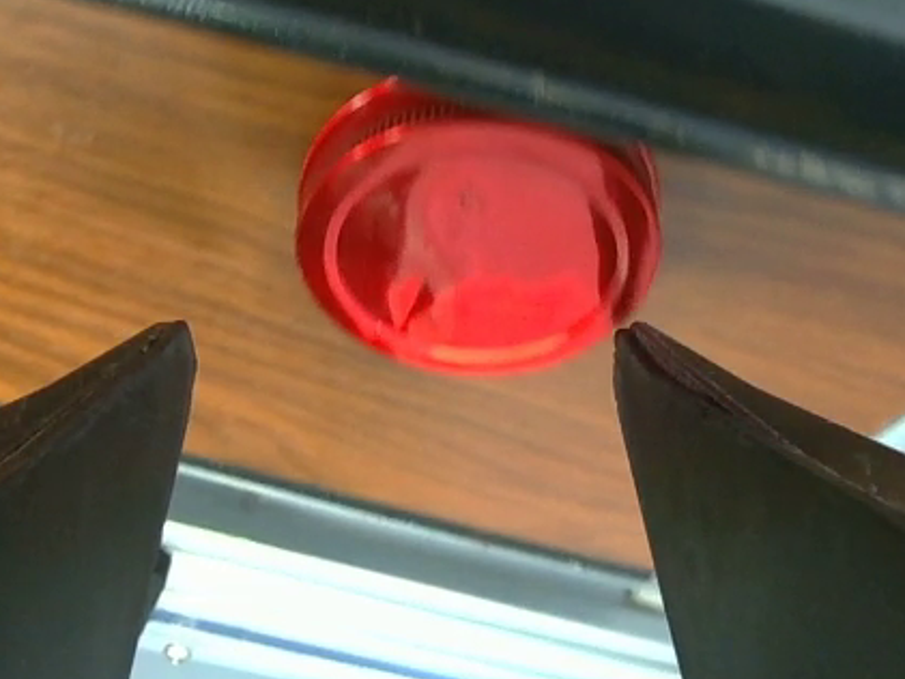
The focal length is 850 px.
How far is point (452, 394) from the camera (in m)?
0.20
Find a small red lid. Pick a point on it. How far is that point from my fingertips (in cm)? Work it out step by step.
Where the fingertips would meet: pixel (398, 341), depth ≈ 14.9 cm
Small red lid: pixel (476, 250), depth ≈ 14.8 cm
Ahead = object depth − fingertip depth = 14.8 − 14.9 = -0.1 cm
Right of the fingertips ≈ 1.4 cm
Down from the fingertips ≈ -1.6 cm
Total distance = √(ahead² + right² + down²) = √((-0.1)² + 1.4² + (-1.6)²) = 2.1 cm
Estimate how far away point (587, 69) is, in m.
0.11
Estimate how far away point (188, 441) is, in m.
0.21
